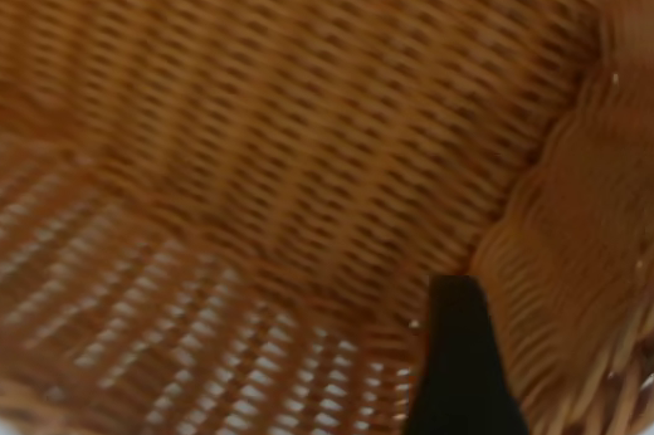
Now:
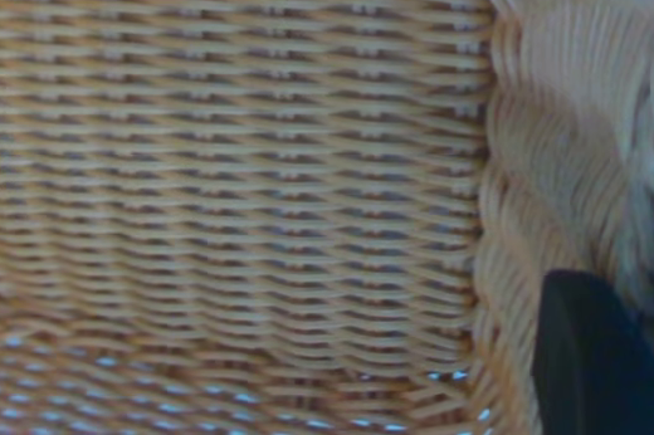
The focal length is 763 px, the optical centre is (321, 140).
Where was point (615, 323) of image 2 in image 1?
on the gripper
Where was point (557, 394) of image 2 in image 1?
on the gripper
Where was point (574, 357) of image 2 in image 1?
on the gripper
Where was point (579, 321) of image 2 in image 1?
on the gripper
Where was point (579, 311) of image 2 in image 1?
on the gripper
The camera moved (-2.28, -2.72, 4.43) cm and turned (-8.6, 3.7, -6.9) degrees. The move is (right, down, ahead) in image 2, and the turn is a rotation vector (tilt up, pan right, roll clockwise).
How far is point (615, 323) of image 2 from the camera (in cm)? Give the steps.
In image 1: it moves with the camera, so can't triangulate
Depth by eye ≈ 10.5 cm
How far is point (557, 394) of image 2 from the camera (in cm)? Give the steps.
In image 1: it moves with the camera, so can't triangulate
Depth by eye ≈ 10.9 cm
